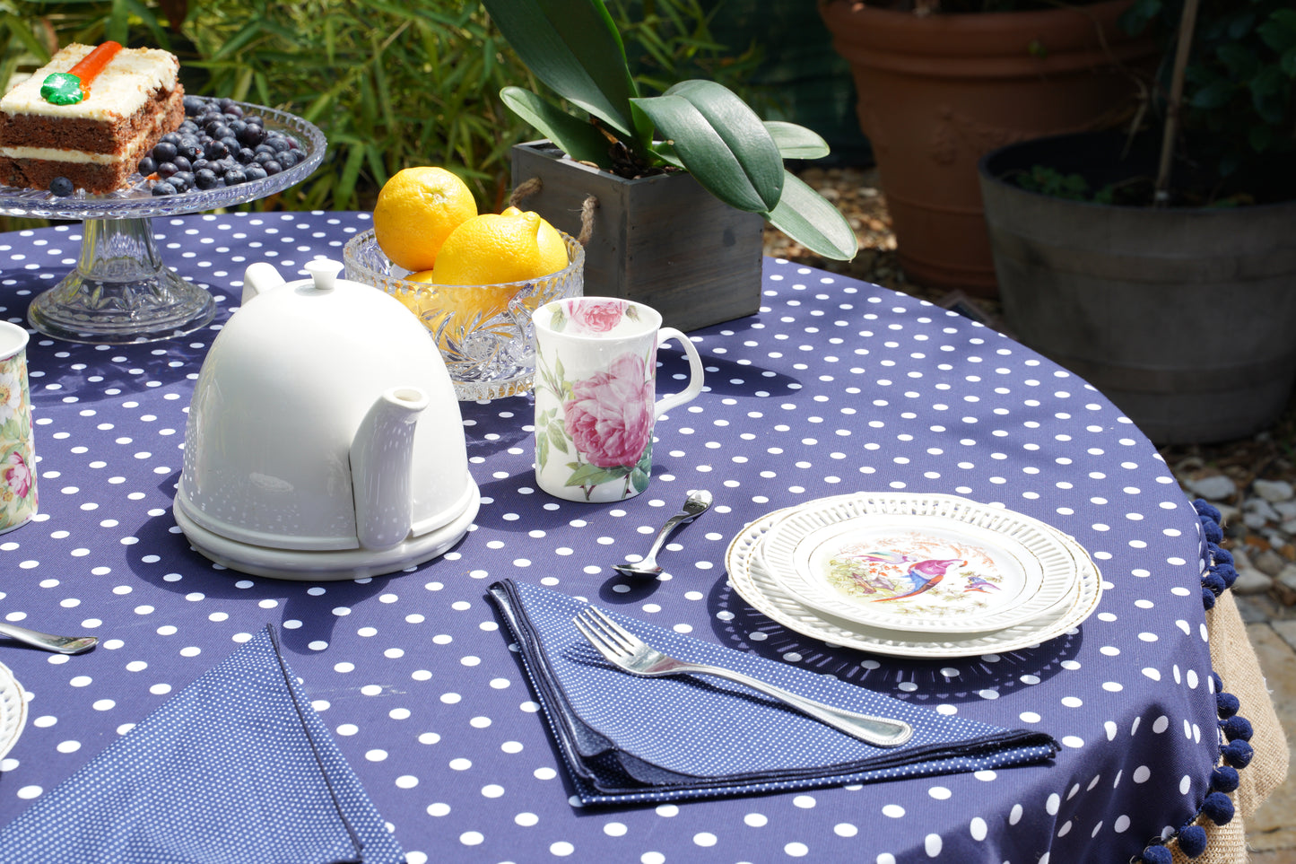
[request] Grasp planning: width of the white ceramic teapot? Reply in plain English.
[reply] The white ceramic teapot measures 17.2 centimeters across.
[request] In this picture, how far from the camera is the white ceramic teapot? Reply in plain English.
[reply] From the lens, the white ceramic teapot is about 106.6 centimeters away.
